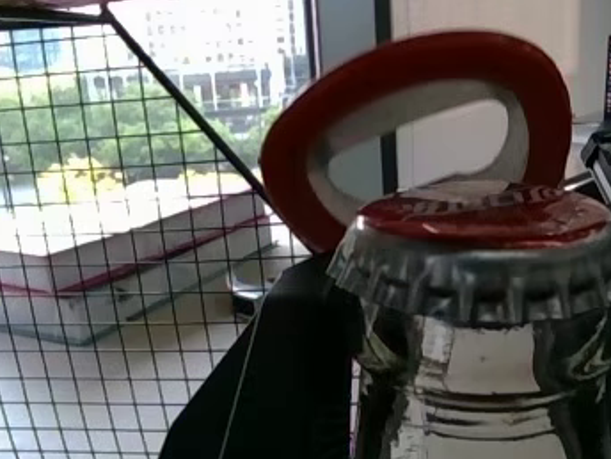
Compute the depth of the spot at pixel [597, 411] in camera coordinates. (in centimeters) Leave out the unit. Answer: 7.3
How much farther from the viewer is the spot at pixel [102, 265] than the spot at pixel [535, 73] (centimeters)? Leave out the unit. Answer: 43.1
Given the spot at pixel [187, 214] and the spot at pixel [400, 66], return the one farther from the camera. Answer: spot at pixel [187, 214]
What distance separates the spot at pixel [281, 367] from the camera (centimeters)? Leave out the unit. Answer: 7.5
